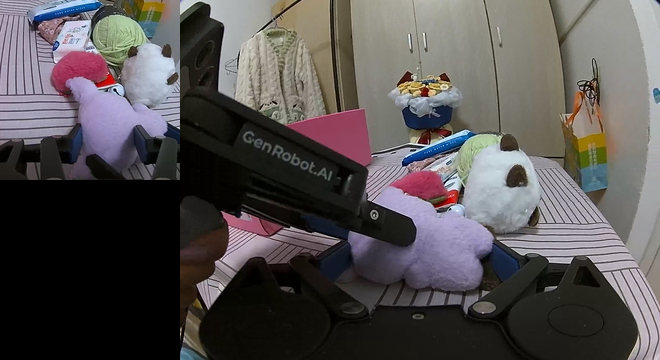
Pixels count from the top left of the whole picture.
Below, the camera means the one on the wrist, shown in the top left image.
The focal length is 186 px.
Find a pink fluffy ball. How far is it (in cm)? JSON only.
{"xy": [78, 71], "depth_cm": 20.1}
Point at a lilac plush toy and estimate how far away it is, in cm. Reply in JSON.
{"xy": [105, 116], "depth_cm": 15.1}
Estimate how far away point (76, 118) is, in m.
0.194
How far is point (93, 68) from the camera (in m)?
0.211
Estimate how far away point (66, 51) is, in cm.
23.8
